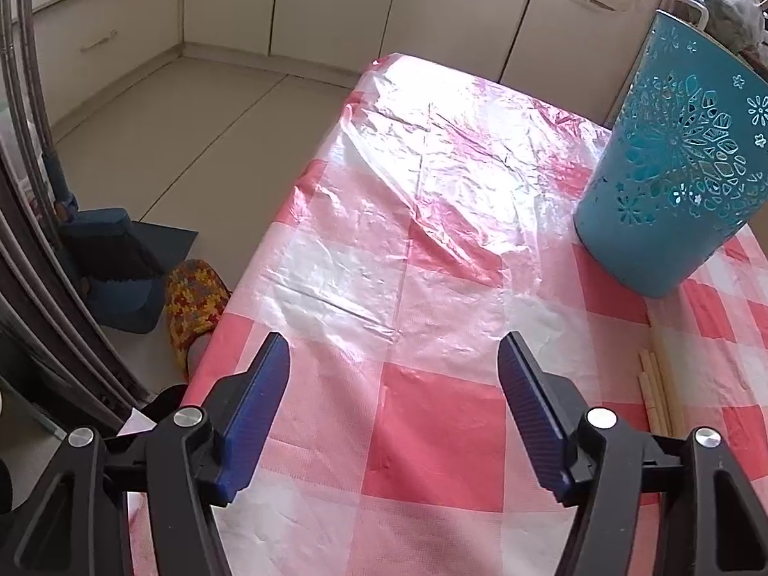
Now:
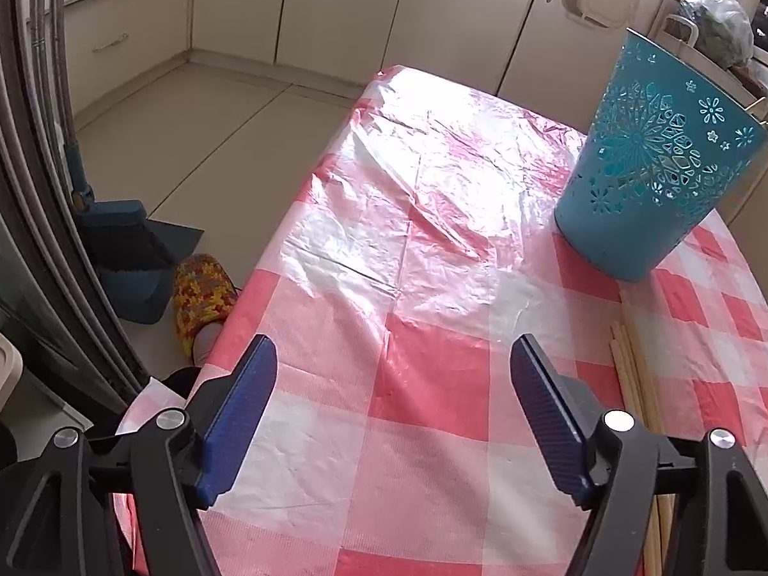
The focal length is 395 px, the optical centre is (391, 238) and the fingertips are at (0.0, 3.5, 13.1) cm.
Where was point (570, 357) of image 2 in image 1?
[596, 397]
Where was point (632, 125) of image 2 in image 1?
[668, 124]
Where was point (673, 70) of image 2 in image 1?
[718, 62]
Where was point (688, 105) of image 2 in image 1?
[734, 103]
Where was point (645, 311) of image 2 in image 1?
[673, 330]
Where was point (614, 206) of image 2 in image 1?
[645, 217]
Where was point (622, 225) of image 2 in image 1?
[653, 238]
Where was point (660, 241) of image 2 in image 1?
[693, 254]
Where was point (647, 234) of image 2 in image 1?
[680, 246]
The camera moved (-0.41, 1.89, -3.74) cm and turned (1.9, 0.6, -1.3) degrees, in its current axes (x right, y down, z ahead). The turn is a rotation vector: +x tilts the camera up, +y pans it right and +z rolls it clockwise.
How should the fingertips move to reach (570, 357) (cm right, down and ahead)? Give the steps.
In image 1: (596, 397)
Lens distortion: too large to triangulate
Depth by eye ≈ 19.9 cm
Right of the camera ≈ 10.1 cm
Down from the camera ≈ 6.7 cm
From the fingertips = (right, down, depth) - fingertips = (10.1, 6.7, 19.9) - (0.0, 3.5, 13.1) = (10.1, 3.2, 6.8) cm
Would closing now pinch that exact spot? no
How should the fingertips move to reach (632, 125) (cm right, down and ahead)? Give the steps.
In image 1: (668, 124)
Lens distortion: too large to triangulate
Depth by eye ≈ 20.8 cm
Right of the camera ≈ 15.3 cm
Down from the camera ≈ -7.1 cm
From the fingertips = (right, down, depth) - fingertips = (15.3, -7.1, 20.8) - (0.0, 3.5, 13.1) = (15.3, -10.6, 7.7) cm
Would closing now pinch that exact spot? no
